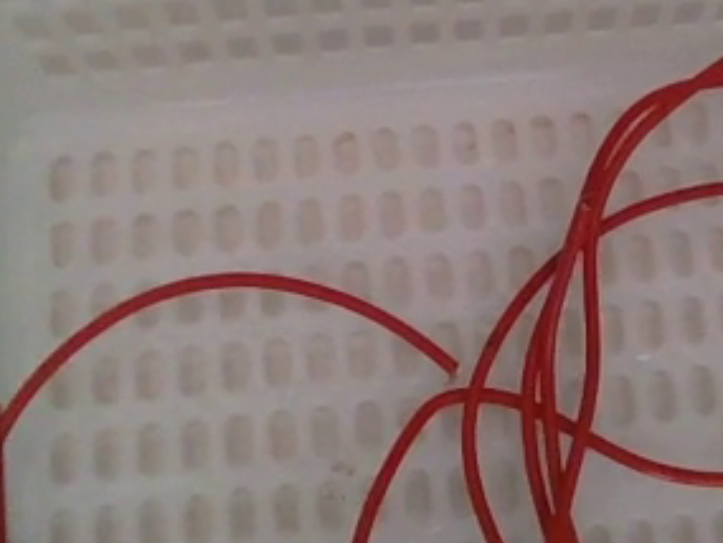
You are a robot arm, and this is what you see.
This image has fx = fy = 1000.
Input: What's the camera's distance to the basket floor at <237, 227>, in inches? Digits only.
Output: 9.2
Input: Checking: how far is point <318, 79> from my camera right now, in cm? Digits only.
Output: 23.5
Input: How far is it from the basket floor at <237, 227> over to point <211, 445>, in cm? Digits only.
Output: 4.8
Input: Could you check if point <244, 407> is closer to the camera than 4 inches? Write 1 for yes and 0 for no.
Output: 0
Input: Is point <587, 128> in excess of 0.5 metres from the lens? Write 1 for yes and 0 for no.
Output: 0
